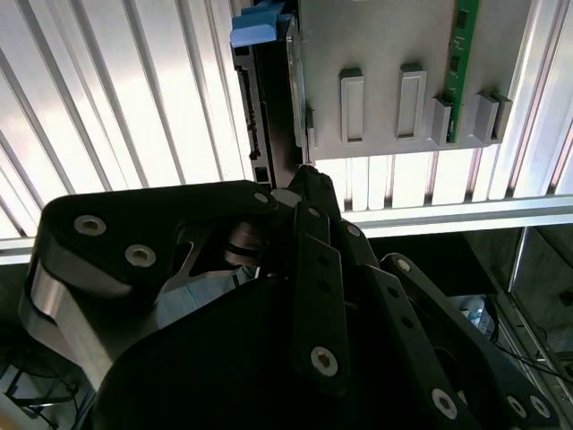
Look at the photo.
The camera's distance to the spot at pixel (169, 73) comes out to 28.8 cm.
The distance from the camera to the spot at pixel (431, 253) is 122.1 cm.
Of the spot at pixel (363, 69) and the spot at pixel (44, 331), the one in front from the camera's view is the spot at pixel (44, 331).
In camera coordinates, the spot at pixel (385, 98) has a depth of 28.7 cm.
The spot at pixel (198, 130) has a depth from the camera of 31.6 cm.
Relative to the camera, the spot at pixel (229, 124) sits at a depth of 31.2 cm.
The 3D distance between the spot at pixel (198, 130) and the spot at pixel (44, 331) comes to 25.4 cm.
